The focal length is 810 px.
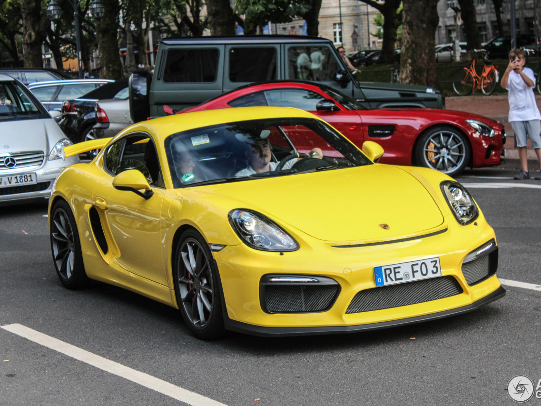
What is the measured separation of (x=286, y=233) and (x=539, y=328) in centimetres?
151

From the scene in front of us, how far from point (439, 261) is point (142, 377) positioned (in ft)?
5.45

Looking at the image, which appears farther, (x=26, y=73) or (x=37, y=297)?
(x=26, y=73)

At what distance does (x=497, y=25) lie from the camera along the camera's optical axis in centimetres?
7201

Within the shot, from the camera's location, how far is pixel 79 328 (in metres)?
5.12

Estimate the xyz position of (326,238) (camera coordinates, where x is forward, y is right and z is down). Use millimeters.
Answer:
(4261, 297, 186)

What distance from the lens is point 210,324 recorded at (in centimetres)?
450

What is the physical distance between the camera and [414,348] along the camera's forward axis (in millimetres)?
4244

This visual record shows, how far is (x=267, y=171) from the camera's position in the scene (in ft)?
17.2

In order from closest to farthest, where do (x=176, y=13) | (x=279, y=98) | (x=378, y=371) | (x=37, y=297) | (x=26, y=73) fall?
(x=378, y=371) < (x=37, y=297) < (x=279, y=98) < (x=26, y=73) < (x=176, y=13)

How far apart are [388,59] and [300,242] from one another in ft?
130

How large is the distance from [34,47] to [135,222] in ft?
111

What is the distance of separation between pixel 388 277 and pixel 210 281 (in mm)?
999

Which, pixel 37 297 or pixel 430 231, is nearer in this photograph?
pixel 430 231

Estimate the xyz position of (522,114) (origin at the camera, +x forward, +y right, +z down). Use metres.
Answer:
(10.63, 3.33, -1.16)

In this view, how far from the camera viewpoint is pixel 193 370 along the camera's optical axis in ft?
13.6

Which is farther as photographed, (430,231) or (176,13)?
(176,13)

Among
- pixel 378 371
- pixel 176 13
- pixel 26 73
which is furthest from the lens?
pixel 176 13

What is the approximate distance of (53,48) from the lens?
189ft

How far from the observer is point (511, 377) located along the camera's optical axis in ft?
12.2

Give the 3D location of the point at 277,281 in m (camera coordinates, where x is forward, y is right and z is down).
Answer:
(4.16, 0.04, 0.40)

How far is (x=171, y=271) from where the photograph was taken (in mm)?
4838

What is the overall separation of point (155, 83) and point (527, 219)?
6.10m
